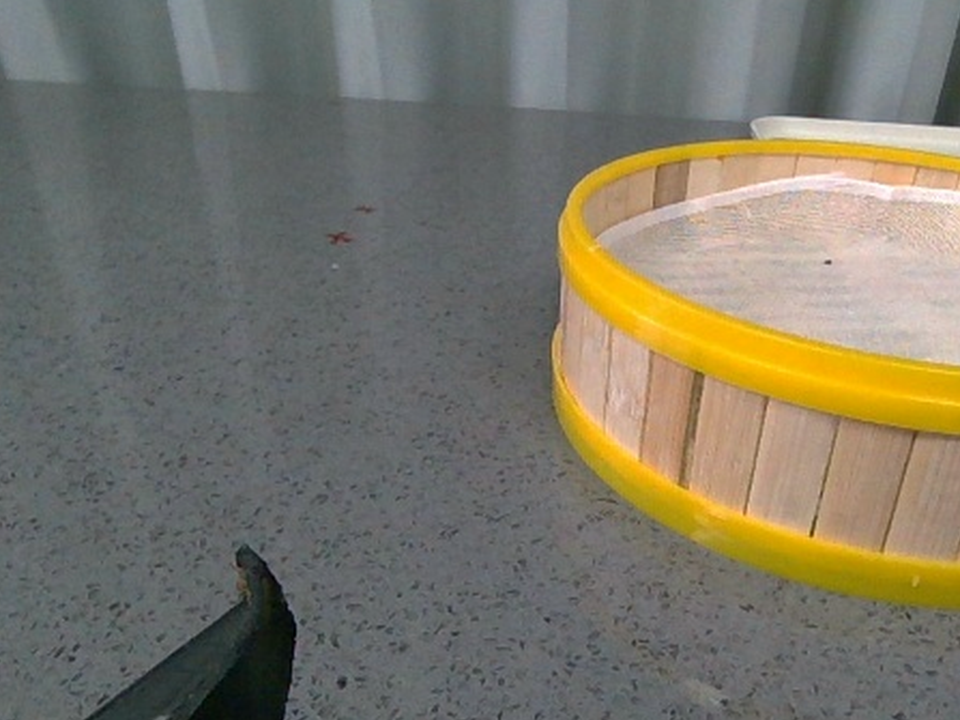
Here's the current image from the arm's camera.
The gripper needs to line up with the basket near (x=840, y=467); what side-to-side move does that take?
right 5.8 centimetres
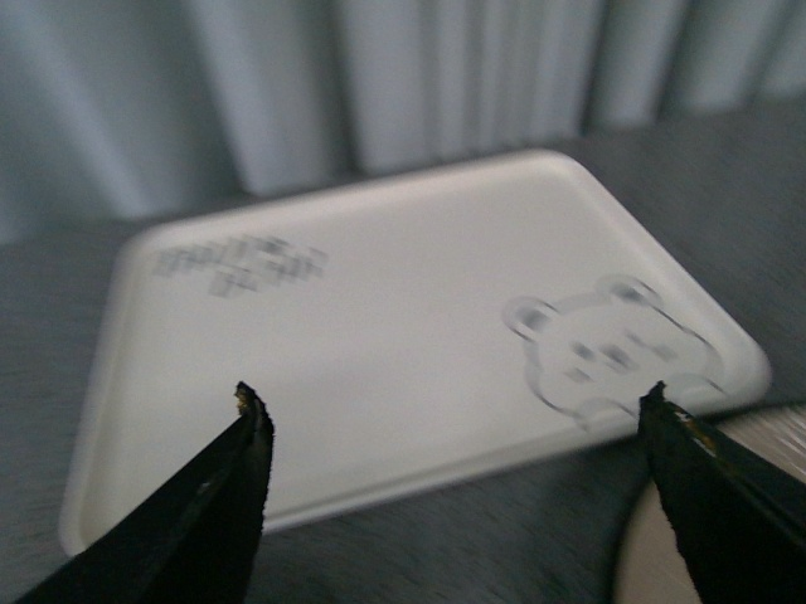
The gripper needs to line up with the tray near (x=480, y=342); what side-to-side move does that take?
right 4.1 centimetres
